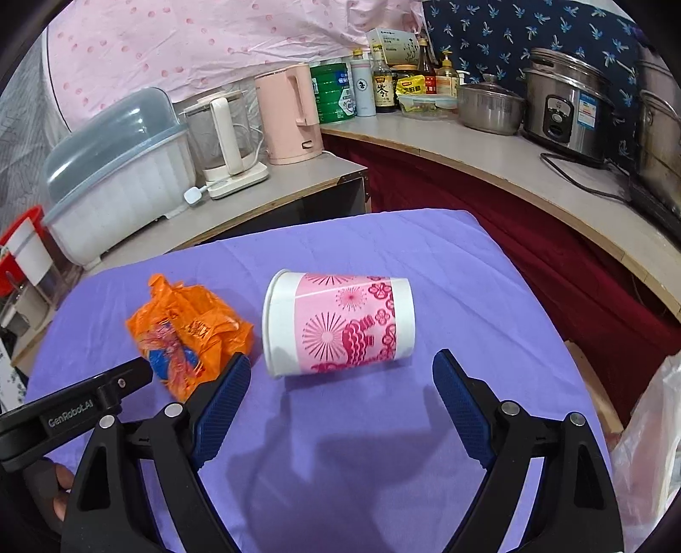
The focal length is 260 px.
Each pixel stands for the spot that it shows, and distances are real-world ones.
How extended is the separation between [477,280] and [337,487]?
196 millimetres

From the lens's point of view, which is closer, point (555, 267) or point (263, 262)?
point (263, 262)

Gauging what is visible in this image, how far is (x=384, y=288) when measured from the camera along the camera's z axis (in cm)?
15.0

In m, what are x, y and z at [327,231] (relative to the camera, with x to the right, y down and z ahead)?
(-0.016, -0.060, 0.286)

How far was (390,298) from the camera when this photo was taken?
0.145 meters

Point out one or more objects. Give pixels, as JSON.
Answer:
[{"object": "clear plastic bag", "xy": [651, 447]}]

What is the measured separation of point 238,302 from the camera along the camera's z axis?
223mm

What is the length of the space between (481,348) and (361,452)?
4.30 inches

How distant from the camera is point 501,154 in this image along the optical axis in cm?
36.8

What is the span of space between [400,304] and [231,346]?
0.368 ft

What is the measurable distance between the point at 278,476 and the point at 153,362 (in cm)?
13.6

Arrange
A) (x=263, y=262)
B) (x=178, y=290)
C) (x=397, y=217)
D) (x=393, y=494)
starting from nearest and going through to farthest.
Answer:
(x=393, y=494) < (x=178, y=290) < (x=263, y=262) < (x=397, y=217)

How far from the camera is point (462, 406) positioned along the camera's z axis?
80mm

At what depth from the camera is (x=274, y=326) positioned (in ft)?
0.465

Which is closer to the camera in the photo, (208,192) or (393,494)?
(393,494)

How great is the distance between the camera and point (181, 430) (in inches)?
2.45

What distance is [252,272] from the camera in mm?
249

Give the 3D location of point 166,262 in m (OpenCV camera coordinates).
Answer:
(-0.226, -0.031, 0.285)
